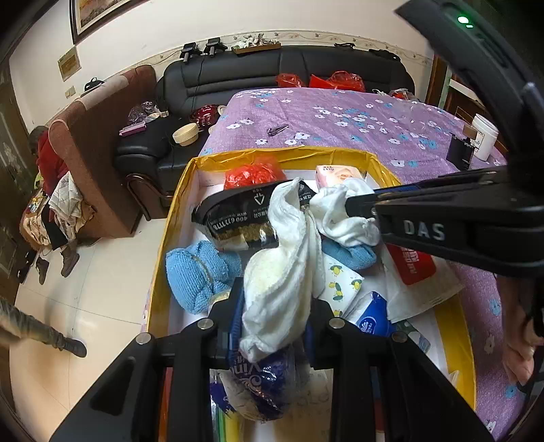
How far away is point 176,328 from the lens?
0.457ft

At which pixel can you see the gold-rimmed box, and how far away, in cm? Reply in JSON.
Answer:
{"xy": [176, 204], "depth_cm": 17.7}

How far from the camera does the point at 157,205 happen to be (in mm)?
1178

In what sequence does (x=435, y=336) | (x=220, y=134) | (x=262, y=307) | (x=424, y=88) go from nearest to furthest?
(x=262, y=307) → (x=435, y=336) → (x=220, y=134) → (x=424, y=88)

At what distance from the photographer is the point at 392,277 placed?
0.136 meters

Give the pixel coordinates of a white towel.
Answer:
[285,272]

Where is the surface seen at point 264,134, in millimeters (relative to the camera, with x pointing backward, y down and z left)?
(-344, -166, 12)

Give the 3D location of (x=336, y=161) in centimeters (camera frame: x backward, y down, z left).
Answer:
(-23.9, -8.2, -8.0)

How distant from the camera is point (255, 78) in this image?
1092 millimetres

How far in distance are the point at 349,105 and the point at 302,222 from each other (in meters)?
0.501

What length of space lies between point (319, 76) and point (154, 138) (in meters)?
1.100

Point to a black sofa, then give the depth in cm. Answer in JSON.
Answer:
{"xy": [272, 75], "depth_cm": 107.9}

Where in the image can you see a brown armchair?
(88, 142)

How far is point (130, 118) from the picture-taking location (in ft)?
3.184

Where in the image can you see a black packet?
[237,217]

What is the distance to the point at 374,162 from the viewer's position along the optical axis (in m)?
0.224

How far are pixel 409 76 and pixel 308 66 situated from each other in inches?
33.09

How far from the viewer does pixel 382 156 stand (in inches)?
11.65

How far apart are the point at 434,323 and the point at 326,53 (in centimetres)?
154.9

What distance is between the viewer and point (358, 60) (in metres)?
1.011

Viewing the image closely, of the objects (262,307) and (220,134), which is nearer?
(262,307)

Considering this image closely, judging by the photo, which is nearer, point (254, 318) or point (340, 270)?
point (254, 318)

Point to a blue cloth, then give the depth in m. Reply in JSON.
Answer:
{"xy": [197, 275], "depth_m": 0.134}
